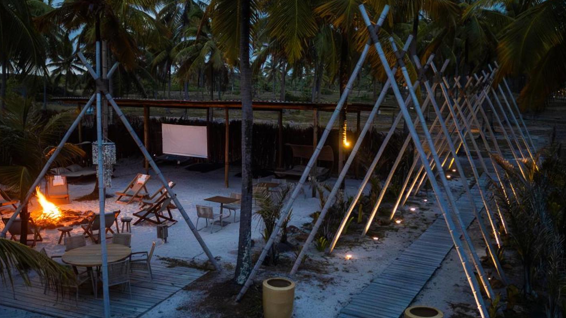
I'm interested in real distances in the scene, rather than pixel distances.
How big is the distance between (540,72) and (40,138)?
33.7ft

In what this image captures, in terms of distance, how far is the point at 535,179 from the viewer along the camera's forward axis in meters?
12.3

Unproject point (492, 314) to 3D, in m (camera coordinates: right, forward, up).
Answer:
(2.84, 6.90, -2.12)

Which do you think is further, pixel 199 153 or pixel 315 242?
pixel 199 153

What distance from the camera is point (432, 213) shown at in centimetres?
1339

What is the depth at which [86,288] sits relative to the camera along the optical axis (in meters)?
7.99

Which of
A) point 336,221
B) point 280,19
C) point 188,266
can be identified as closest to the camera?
point 280,19

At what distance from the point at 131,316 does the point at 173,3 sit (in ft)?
91.0

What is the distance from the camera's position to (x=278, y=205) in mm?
9346

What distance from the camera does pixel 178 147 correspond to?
1870cm

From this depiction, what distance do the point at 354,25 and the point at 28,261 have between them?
10.3 m

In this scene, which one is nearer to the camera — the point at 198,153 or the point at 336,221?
the point at 336,221

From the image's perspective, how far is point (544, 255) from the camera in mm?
7486

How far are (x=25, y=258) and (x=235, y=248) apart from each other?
21.0 feet

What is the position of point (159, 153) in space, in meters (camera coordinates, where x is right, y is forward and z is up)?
(-5.58, 22.07, 0.23)

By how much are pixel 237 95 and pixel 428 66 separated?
58.9 m

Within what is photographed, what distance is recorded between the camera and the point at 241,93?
7.78 m

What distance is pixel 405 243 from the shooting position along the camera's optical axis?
35.5 ft

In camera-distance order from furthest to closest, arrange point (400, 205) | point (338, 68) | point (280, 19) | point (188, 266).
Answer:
point (338, 68) > point (400, 205) > point (188, 266) > point (280, 19)

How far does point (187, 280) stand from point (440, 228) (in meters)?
6.36

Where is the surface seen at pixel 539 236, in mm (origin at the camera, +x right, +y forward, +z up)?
(3646, 7290, -1116)

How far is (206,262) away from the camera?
939 cm
